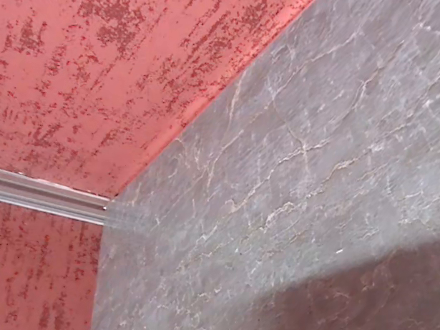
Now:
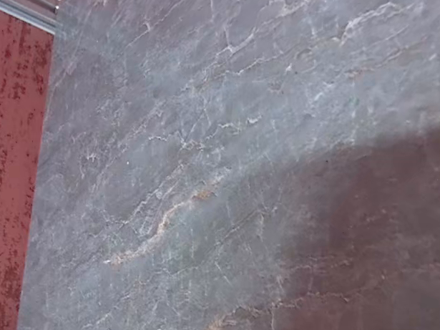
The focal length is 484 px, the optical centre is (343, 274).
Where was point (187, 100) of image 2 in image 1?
[180, 276]
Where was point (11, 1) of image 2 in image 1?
[72, 209]
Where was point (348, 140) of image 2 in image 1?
[270, 303]
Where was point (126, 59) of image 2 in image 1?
[145, 246]
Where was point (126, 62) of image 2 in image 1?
[144, 249]
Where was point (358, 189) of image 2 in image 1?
out of view
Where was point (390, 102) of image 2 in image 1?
[292, 274]
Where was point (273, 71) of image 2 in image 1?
[228, 253]
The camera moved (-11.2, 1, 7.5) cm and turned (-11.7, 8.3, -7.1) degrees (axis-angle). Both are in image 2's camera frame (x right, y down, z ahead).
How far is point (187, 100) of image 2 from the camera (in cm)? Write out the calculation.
Same point in image 1: (180, 276)
Lens distortion: small, but non-square pixels can throw off triangulation
Depth ≈ 40.2 cm
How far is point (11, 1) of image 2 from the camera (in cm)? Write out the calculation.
Same point in image 1: (72, 209)
Lens distortion: small, but non-square pixels can throw off triangulation
Depth ≈ 61.8 cm
